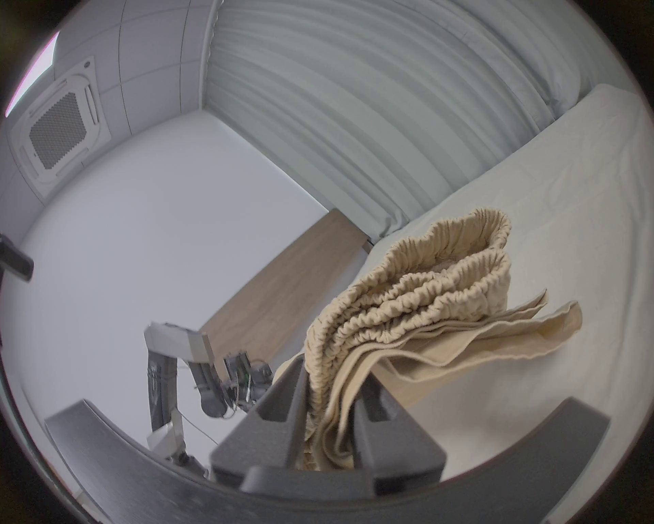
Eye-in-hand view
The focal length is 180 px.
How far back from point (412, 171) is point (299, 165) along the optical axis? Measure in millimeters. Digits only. 405
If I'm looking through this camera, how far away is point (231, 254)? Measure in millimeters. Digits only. 1070
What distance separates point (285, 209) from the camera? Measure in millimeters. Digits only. 1363
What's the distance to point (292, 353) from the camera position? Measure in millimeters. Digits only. 917
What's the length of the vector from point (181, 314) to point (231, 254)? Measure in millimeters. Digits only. 482
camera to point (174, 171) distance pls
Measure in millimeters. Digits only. 1071
